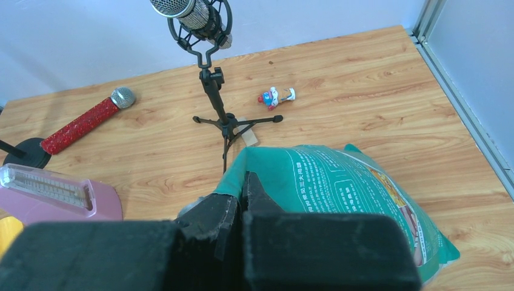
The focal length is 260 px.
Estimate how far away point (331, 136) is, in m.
0.521
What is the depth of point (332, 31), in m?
0.649
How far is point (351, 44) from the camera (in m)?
0.641
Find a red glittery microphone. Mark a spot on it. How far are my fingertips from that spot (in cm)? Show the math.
Where the fingertips would meet: pixel (243, 175), depth ≈ 14.9 cm
Red glittery microphone: pixel (57, 142), depth ≈ 59.3 cm
Forward = object depth - fingertip depth = 59.3 - 14.9 = 44.4 cm
Right of the fingertips ≈ -44.6 cm
Down from the fingertips ≈ -2.2 cm
Straight-line distance = √(forward² + right² + down²) = √(44.4² + (-44.6)² + (-2.2)²) = 63.0 cm
